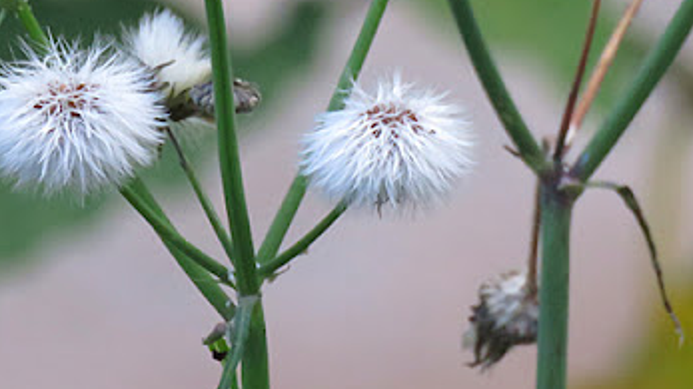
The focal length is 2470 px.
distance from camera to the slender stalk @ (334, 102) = 0.204 m.
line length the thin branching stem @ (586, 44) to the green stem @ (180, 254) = 0.041 m.
